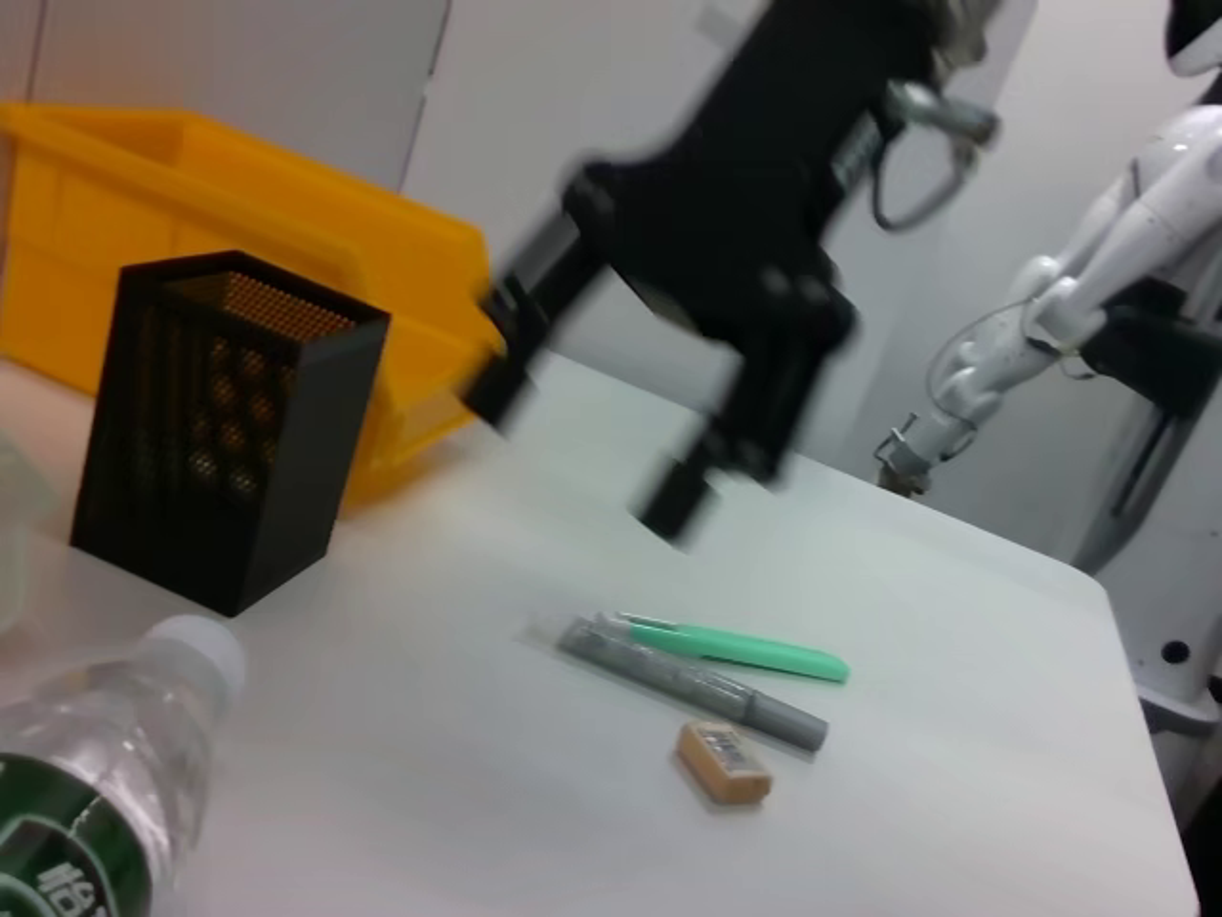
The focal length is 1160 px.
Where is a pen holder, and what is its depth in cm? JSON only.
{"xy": [239, 367], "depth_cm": 39.8}
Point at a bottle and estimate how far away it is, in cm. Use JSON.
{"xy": [107, 746], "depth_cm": 26.2}
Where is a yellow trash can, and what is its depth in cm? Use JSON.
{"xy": [117, 186], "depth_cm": 51.6}
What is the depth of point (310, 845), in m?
0.337
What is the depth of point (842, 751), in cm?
48.4
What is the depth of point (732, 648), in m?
0.515
